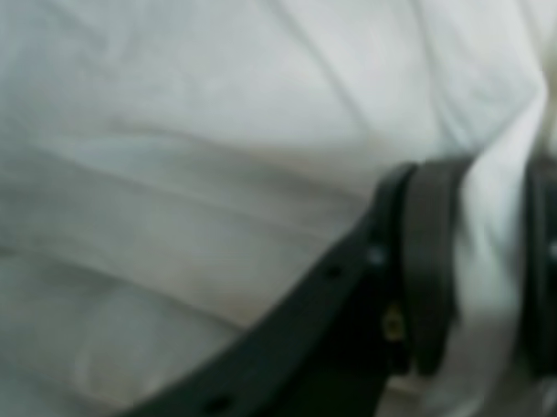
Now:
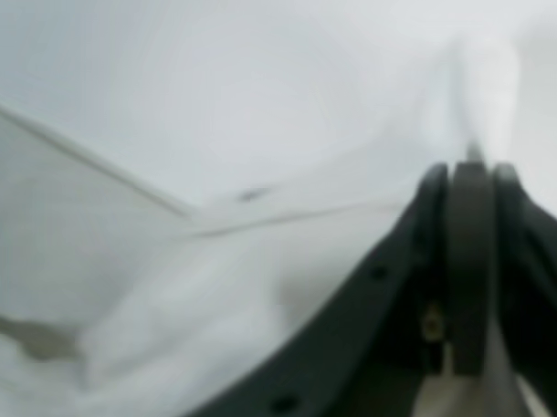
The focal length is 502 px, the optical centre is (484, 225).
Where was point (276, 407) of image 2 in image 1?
on the gripper
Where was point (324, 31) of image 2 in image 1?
out of view
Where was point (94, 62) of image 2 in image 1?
out of view
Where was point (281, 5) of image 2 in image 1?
out of view
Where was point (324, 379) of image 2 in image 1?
on the gripper
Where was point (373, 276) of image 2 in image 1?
on the gripper
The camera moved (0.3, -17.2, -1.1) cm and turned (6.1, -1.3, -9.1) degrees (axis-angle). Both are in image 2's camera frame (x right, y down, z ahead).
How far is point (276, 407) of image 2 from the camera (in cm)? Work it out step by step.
Same point in image 1: it moves with the camera, so can't triangulate
Depth by eye ≈ 5.8 cm
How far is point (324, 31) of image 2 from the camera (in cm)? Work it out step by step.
Same point in image 1: out of view, so can't triangulate
Depth by eye ≈ 22.1 cm
